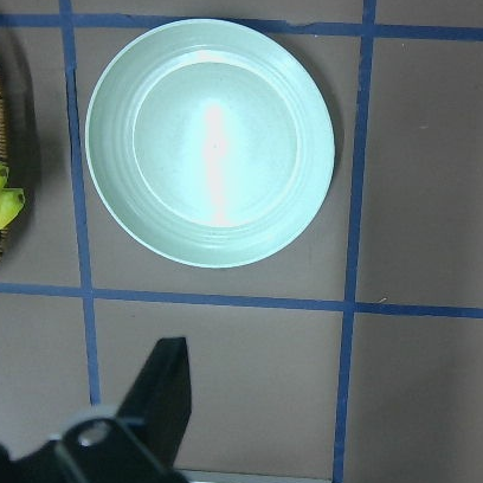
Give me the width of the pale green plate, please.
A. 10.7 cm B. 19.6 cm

B

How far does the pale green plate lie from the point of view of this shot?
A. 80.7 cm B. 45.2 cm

B

